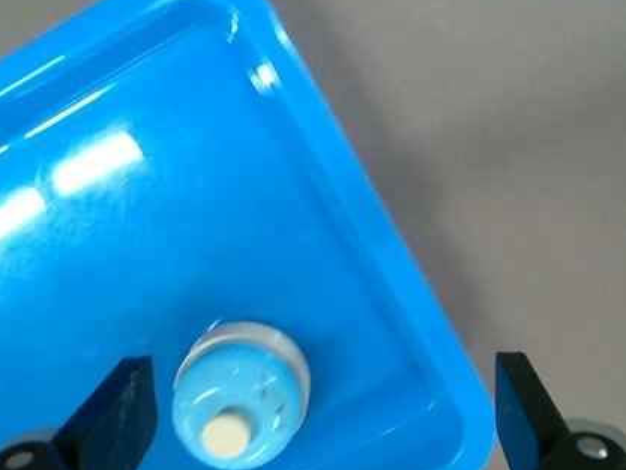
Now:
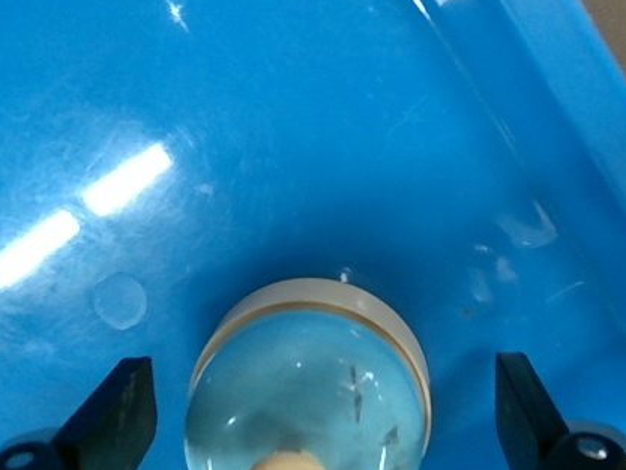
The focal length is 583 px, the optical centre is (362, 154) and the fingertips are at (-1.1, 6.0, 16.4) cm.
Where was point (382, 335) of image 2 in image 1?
[283, 357]
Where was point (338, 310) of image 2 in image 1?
[261, 342]
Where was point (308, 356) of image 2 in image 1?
[241, 367]
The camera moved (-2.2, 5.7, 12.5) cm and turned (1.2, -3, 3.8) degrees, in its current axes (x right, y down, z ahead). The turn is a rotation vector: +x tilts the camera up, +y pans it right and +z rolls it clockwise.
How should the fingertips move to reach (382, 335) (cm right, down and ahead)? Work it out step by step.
Match in image 1: (283, 357)
Lens distortion: small
Without the rotation = (283, 357) rotated by (-1.2, 3, -3.8) degrees = (327, 374)
Parallax in x = 327 - 382 = -55 px
Pixels from centre = 327 - 362 = -35 px
Depth = (focal length × move right - pixels from centre × move ahead) / parallax = (583 × (-2.2) - (-35) × 12.5) / (-55) = (-1282.6 - (-437.5)) / (-55) = -845.1 / (-55) = 15.4 cm
Right of the camera = (x - centre x) × depth / focal length = (382 - 362) × 15.4 / 583 = 0.5 cm
Down from the camera = (y - centre y) × depth / focal length = (335 - 154) × 15.4 / 583 = 4.8 cm
Offset = (right, down, depth) - fingertips = (0.5, 4.8, 15.4) - (-1.1, 6.0, 16.4) = (1.6, -1.2, -1.0) cm
Between the fingers? maybe
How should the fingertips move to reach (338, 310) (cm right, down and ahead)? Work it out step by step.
Match in image 1: (261, 342)
Lens distortion: small
Without the rotation = (261, 342) rotated by (-1.2, 3, -3.8) degrees = (305, 359)
Parallax in y = 359 - 310 = 49 px
Pixels from centre = 359 - 154 = 205 px
Depth = (focal length × move down - pixels from centre × move ahead) / parallax = (583 × 5.7 - 205 × 12.5) / 49 = (3323.1 - 2562.5) / 49 = 760.6 / 49 = 15.5 cm
Right of the camera = (x - centre x) × depth / focal length = (338 - 362) × 15.5 / 583 = -0.6 cm
Down from the camera = (y - centre y) × depth / focal length = (310 - 154) × 15.5 / 583 = 4.1 cm
Offset = (right, down, depth) - fingertips = (-0.6, 4.1, 15.5) - (-1.1, 6.0, 16.4) = (0.5, -1.9, -0.9) cm
Between the fingers? no
